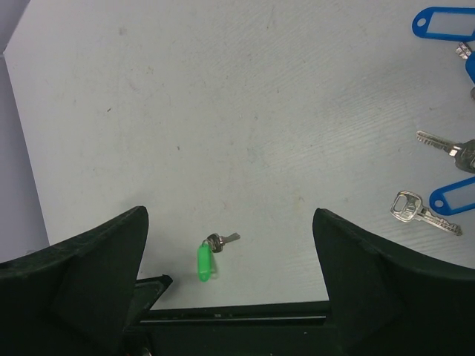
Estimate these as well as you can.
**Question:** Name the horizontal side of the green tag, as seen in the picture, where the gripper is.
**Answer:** right

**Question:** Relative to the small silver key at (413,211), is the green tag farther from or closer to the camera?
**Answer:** farther

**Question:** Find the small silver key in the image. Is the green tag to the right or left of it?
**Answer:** left

